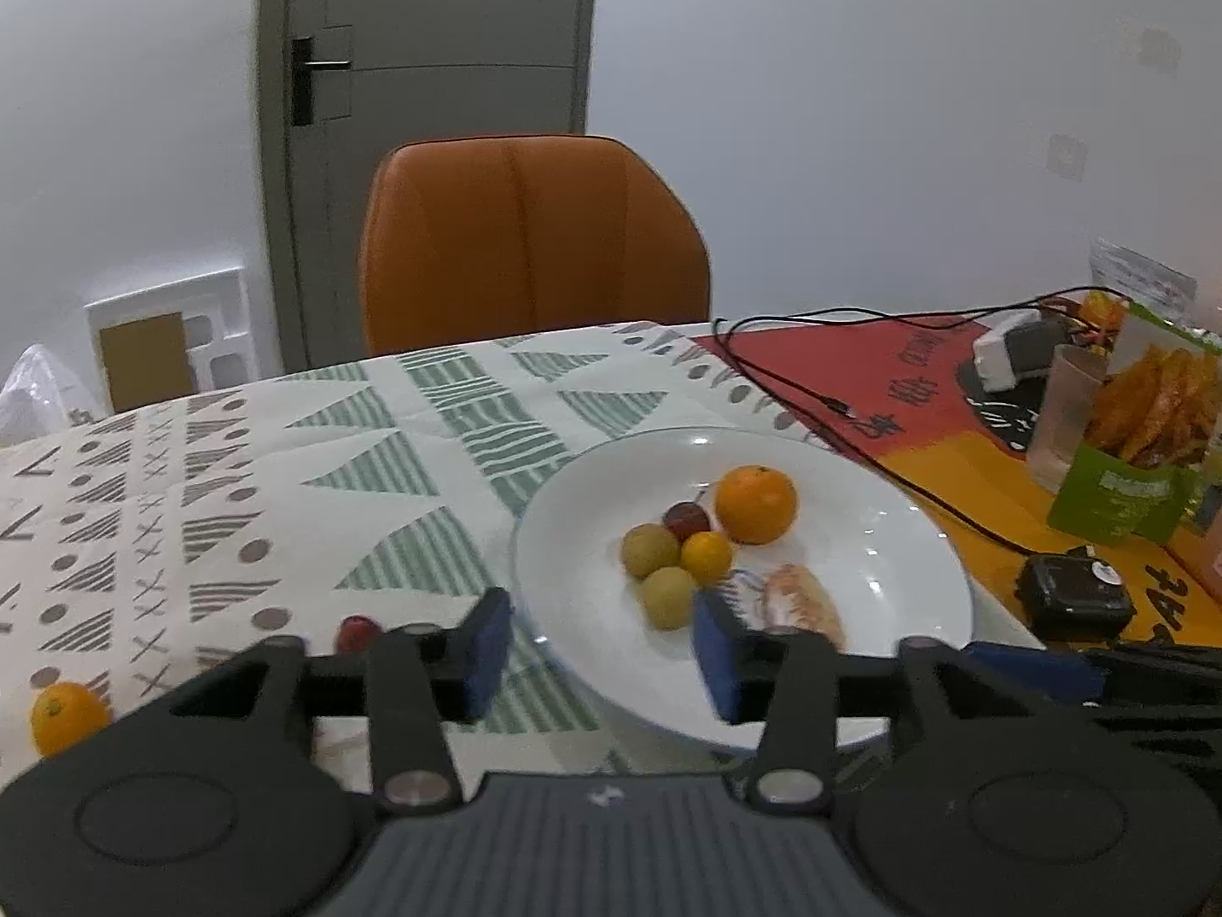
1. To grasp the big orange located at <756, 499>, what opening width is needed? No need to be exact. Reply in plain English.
Maybe 42 mm.
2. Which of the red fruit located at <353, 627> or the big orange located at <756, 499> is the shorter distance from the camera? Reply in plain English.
The red fruit is closer to the camera.
